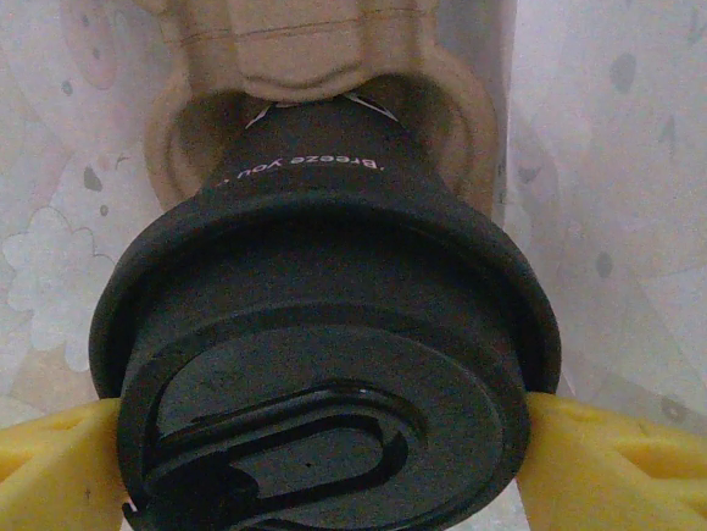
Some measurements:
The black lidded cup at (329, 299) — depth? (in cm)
6.6
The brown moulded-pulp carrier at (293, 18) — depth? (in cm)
12.4
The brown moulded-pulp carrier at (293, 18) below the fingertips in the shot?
no
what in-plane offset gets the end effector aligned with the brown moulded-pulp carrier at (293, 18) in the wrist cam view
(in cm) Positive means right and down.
-0.7, -7.1
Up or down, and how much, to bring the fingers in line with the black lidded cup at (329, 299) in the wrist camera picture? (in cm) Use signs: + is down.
-3.6
